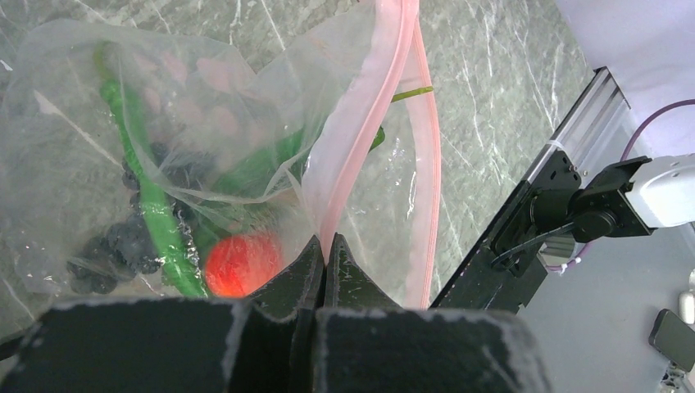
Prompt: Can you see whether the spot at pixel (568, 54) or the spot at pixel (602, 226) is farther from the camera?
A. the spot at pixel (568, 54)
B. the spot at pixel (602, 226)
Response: A. the spot at pixel (568, 54)

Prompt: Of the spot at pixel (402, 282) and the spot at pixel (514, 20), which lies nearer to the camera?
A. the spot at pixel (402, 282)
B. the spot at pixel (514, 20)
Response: A. the spot at pixel (402, 282)

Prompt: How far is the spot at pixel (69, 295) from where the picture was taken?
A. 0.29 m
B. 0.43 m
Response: A. 0.29 m

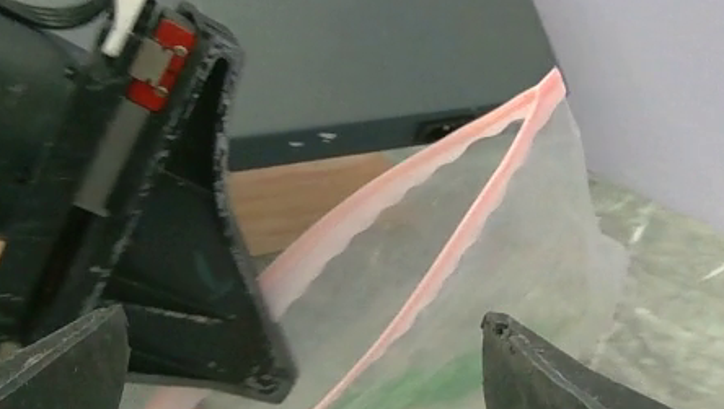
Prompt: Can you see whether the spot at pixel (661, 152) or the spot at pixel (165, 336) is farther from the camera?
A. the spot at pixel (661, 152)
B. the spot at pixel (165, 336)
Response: A. the spot at pixel (661, 152)

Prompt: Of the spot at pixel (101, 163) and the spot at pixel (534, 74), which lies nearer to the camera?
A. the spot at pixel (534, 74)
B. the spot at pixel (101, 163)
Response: B. the spot at pixel (101, 163)

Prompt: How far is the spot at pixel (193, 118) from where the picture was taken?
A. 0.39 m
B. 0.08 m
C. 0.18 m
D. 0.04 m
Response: C. 0.18 m

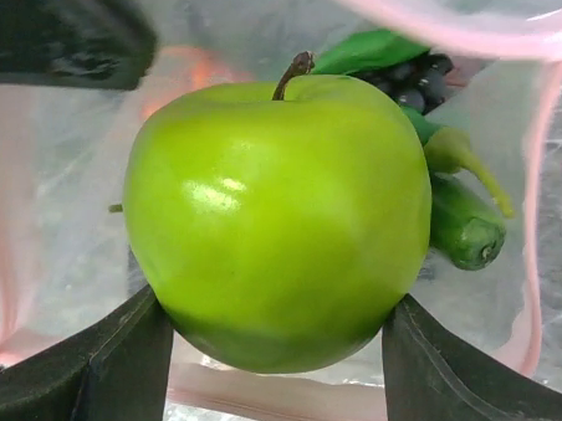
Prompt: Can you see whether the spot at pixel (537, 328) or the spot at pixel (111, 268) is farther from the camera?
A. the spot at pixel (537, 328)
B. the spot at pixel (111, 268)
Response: B. the spot at pixel (111, 268)

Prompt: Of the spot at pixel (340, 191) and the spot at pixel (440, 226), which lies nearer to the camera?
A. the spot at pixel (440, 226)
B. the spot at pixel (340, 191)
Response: B. the spot at pixel (340, 191)

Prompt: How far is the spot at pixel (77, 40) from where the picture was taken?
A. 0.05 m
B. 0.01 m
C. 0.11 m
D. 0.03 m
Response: C. 0.11 m

